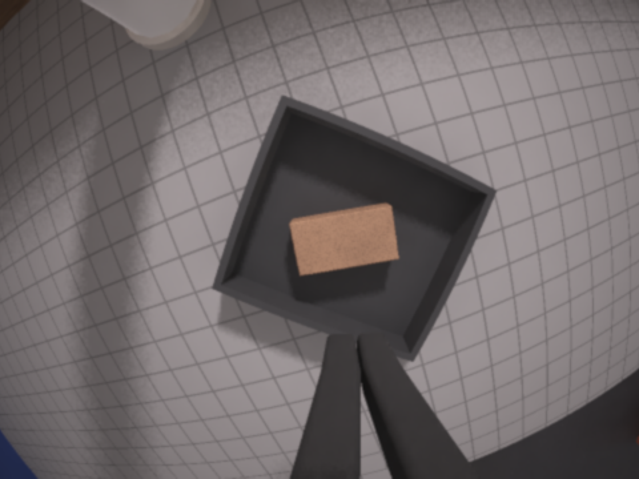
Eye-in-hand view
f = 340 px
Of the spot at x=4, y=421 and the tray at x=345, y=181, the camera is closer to the tray at x=345, y=181.
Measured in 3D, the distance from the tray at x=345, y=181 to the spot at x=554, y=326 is 295 millimetres.
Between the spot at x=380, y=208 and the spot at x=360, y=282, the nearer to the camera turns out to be the spot at x=380, y=208.
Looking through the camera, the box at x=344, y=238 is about 269 millimetres away.
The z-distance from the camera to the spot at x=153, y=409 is 352 millimetres.
